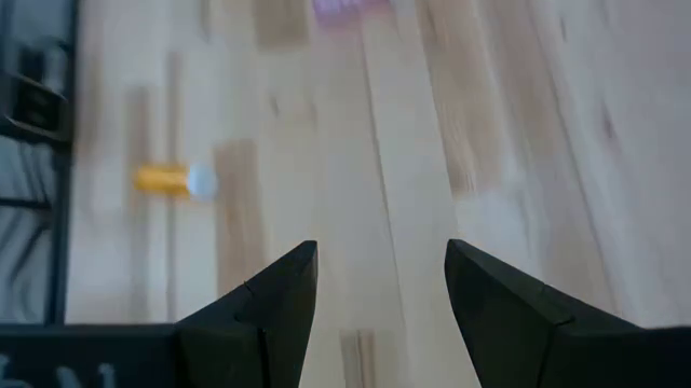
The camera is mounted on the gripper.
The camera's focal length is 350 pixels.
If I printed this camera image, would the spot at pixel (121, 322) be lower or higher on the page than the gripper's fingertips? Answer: lower
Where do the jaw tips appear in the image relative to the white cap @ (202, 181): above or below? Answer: below
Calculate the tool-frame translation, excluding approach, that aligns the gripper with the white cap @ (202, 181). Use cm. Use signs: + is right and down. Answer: -12.2, 2.6
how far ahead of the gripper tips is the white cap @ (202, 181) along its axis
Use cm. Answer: 15.1
